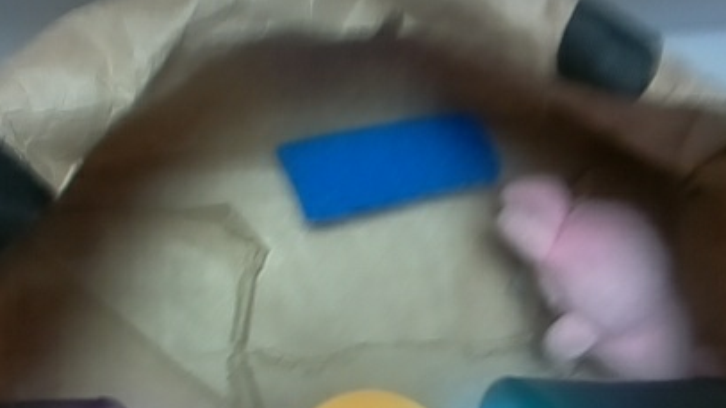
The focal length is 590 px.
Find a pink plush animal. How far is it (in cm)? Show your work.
Position in the image: (594, 252)
Edge pixels: (547, 299), (666, 253)
Span in the image = √((666 - 547)² + (299 - 253)²) = 128 px
True span ≈ 3.8 cm
Distance = focal length × true span / span in the image = 590 × 3.8 / 128 = 17.5 cm
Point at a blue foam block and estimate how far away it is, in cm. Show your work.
Position in the image: (357, 171)
Edge pixels: (293, 186), (489, 140)
Span in the image = √((489 - 293)² + (186 - 140)²) = 201 px
True span ≈ 6.9 cm
Distance = focal length × true span / span in the image = 590 × 6.9 / 201 = 20.3 cm
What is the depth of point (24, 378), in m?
0.21
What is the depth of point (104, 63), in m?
0.13
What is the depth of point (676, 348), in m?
0.18
